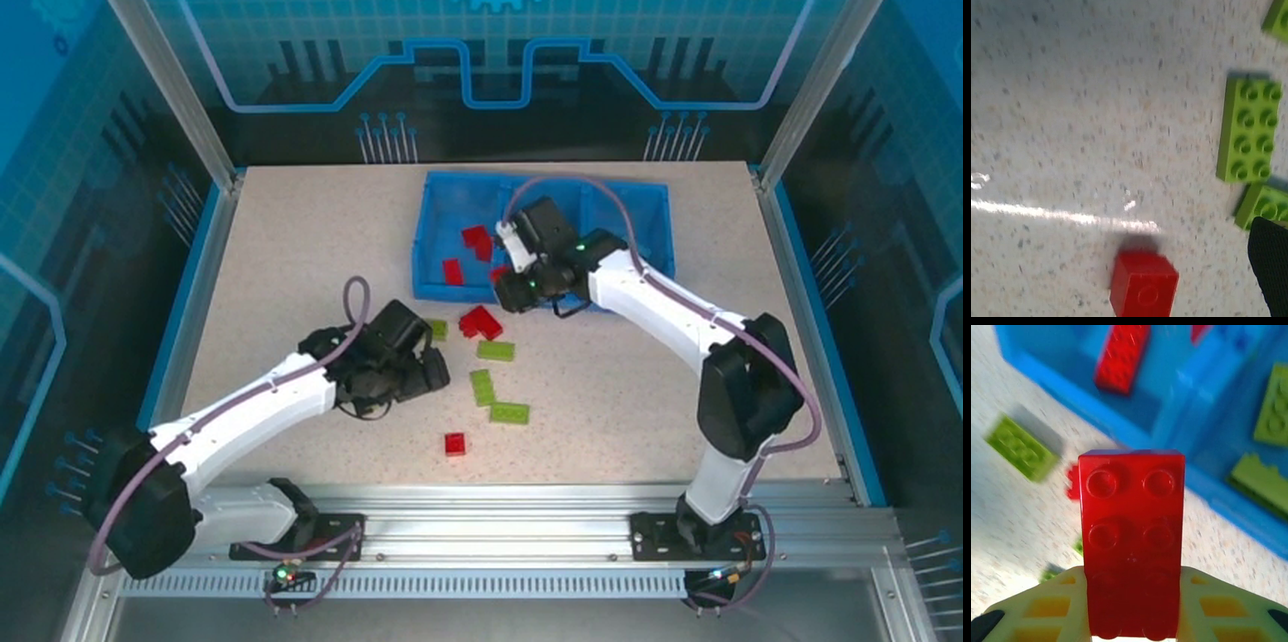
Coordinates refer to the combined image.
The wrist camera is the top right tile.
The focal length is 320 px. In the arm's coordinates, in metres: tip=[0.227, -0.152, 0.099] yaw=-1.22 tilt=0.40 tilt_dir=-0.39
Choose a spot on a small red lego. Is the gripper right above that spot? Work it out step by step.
Small red lego: pixel (1144, 284)
Going straight down, the gripper lands at: (1052, 152)
Error right in the picture ≈ 0.047 m
Error up in the picture ≈ -0.075 m
Picture right, in the arm's axes = (cos(yaw), sin(yaw)) = (cos(-1.22), sin(-1.22)) = (0.344, -0.939)
Picture up, in the arm's axes = (-sin(yaw), cos(yaw)) = (0.939, 0.344)
Move = error right * picture right + error up * picture up = 0.047 * (0.344, -0.939) + (-0.075) * (0.939, 0.344) = (-0.054, -0.070) m
New position = tip + move = (0.227, -0.152) + (-0.054, -0.070) = (0.173, -0.222) m
Length of the move = sqrt((-0.054)^2 + (-0.070)^2) = 0.088 m
Lined up (within 0.02 m)? 0.088 >= 0.02, so no
